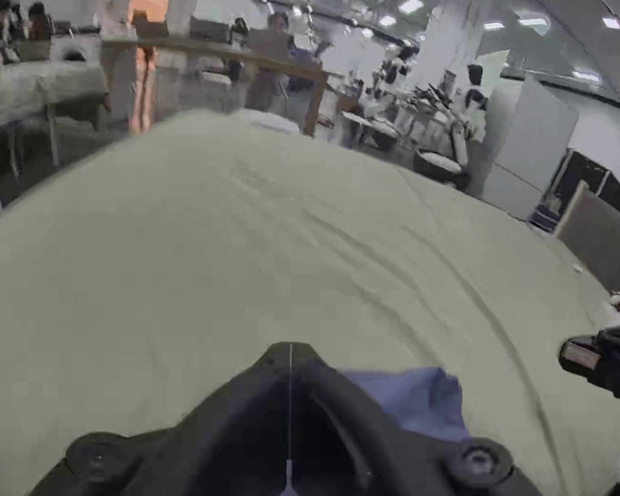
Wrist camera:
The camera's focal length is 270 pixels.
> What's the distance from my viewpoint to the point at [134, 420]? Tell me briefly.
The camera sees the point at [134, 420] at a depth of 15.7 centimeters.
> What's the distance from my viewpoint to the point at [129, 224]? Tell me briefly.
The camera sees the point at [129, 224] at a depth of 32.4 centimeters.
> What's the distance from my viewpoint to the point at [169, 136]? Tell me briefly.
The camera sees the point at [169, 136] at a depth of 62.0 centimeters.
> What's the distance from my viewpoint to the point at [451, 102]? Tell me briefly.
The camera sees the point at [451, 102] at a depth of 238.1 centimeters.
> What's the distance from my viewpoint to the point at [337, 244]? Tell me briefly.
The camera sees the point at [337, 244] at a depth of 44.2 centimeters.
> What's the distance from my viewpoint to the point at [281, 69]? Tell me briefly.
The camera sees the point at [281, 69] at a depth of 142.5 centimeters.
